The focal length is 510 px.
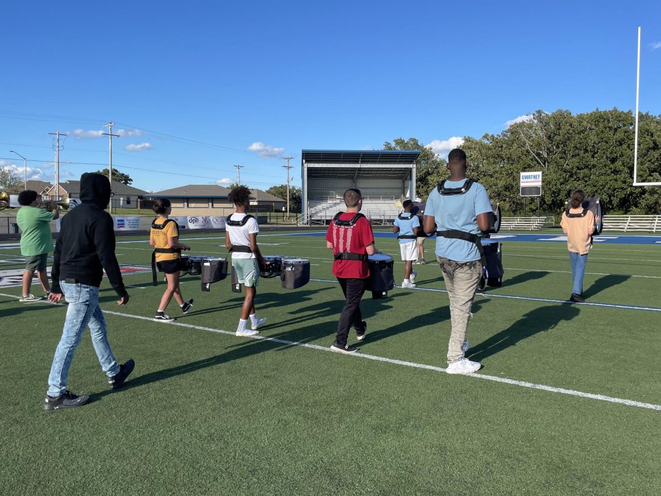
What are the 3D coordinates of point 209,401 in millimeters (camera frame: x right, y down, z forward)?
(-1026, 1308, 4401)

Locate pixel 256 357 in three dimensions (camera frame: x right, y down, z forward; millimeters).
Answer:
(-823, 1211, 5728)

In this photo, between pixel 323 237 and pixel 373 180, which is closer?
pixel 323 237

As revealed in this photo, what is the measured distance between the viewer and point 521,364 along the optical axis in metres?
5.42

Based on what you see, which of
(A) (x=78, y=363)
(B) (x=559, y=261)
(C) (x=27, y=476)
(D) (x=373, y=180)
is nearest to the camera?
(C) (x=27, y=476)

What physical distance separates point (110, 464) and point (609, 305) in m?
8.18

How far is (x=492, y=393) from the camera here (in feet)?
15.0

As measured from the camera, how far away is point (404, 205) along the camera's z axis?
35.0ft

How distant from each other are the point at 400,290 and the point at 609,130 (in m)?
46.2

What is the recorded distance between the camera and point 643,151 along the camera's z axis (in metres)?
46.6

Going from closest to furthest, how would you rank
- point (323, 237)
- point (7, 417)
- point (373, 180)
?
point (7, 417)
point (323, 237)
point (373, 180)

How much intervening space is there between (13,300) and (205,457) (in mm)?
7603

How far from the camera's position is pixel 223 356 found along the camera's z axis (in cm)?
576

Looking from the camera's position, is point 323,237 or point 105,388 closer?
point 105,388

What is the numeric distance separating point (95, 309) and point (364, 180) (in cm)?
6630

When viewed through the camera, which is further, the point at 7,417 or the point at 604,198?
the point at 604,198

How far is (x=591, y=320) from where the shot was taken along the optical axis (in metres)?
7.56

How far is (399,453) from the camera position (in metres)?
3.47

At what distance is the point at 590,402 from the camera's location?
14.2ft

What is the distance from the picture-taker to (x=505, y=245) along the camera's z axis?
23.6 meters

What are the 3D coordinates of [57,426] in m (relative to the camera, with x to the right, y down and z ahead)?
(-2.07, 1.35, 3.92)

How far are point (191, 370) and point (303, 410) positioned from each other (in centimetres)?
161

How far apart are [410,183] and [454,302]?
2429 inches
